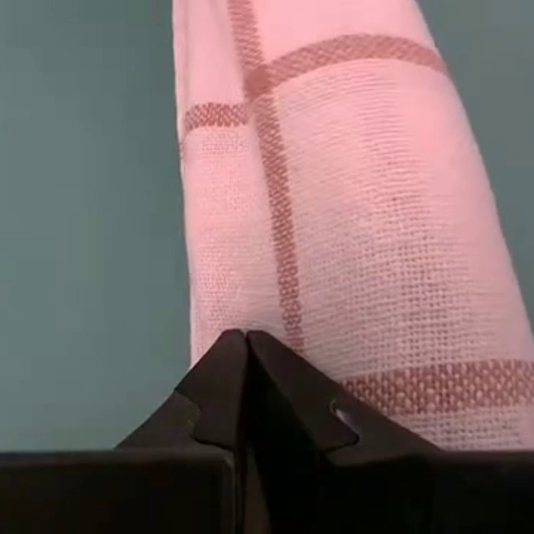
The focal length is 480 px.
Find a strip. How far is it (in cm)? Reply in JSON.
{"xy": [442, 387], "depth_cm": 8.8}
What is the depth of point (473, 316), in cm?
9.1
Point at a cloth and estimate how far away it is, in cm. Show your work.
Position in the image: (347, 251)
Edge pixels: (187, 235), (495, 215)
Apparent span = sqrt((495 - 187)^2 + (235 - 215)^2) = 309 px
Real span ≈ 6.5 cm
Depth = focal length * real span / apparent span = 480 * 6.5 / 309 = 10.1 cm
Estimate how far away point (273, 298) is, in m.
0.10
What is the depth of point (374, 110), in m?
0.10
